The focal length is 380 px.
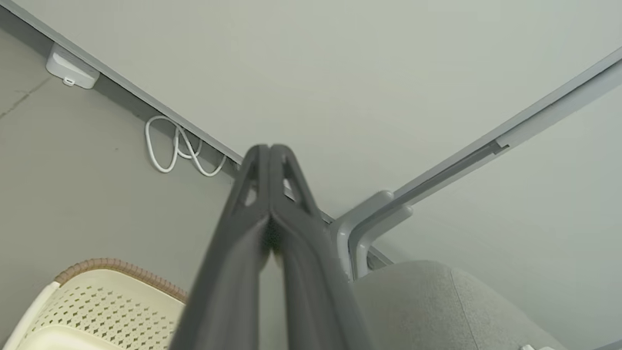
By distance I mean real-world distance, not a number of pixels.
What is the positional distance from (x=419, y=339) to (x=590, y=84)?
59.6 centimetres

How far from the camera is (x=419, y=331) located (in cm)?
60.0

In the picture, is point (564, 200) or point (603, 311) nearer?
point (564, 200)

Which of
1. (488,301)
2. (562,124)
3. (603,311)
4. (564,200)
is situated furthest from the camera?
(603,311)

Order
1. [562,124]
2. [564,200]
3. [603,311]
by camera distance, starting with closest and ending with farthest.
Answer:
[562,124], [564,200], [603,311]

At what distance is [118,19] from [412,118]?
60.1 centimetres

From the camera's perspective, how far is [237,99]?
0.74 metres

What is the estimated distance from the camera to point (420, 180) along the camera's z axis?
911 millimetres

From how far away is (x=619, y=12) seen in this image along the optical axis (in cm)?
65.0

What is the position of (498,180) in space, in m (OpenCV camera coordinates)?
(0.437, 0.009, 0.915)

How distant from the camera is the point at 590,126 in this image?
0.81 m

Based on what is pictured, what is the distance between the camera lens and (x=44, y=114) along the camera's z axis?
0.61 meters

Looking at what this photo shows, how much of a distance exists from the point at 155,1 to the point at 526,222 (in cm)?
101.0

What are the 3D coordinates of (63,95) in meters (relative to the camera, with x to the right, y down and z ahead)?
(-0.471, -0.150, 0.662)

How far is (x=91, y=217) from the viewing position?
589 mm

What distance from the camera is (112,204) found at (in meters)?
0.63

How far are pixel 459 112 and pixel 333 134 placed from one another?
259 millimetres

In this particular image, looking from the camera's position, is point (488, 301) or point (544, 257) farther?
point (544, 257)

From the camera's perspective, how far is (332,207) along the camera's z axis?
0.96m

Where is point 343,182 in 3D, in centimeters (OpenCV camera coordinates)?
(7.8, 1.5, 90.7)

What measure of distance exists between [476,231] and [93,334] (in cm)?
90.3

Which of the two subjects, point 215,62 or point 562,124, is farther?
point 562,124

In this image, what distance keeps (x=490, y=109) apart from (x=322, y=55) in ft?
1.21
